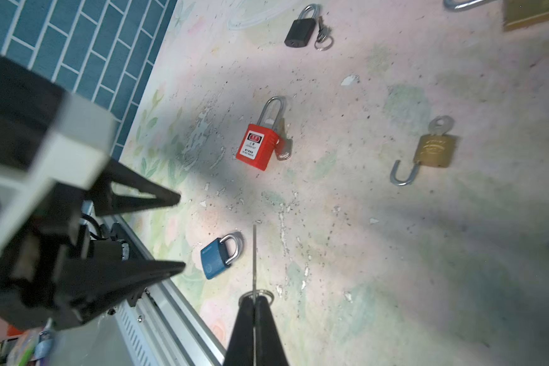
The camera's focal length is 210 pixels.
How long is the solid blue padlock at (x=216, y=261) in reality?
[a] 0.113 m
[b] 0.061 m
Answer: [b]
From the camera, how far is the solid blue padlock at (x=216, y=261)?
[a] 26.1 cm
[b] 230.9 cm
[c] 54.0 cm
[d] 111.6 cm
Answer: [a]
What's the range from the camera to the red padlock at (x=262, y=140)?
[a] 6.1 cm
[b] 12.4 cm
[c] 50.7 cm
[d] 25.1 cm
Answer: [d]
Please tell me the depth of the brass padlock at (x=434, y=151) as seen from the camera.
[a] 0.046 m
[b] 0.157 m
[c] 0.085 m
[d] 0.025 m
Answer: [b]
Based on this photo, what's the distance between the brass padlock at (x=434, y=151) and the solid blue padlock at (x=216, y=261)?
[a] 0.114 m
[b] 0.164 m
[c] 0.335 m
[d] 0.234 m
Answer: [d]
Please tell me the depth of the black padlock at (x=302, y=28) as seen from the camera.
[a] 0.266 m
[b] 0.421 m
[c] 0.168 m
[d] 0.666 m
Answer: [a]
